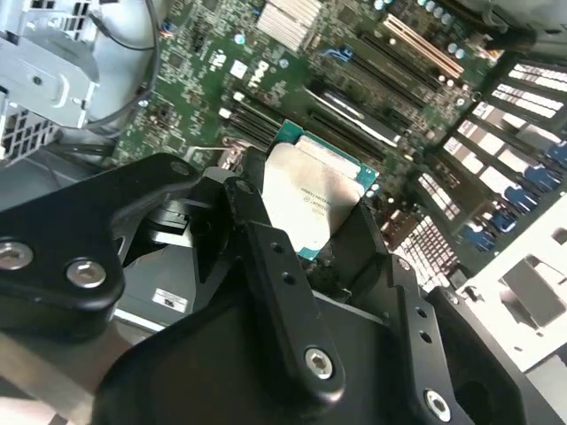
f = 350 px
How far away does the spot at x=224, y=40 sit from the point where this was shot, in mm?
315 millimeters
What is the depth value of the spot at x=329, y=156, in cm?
13.8 centimeters
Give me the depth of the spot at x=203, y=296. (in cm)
9.9 centimeters
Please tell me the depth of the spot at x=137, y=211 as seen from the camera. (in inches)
3.4 inches
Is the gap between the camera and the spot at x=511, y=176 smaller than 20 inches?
yes
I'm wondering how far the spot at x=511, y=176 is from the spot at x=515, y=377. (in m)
0.225 meters
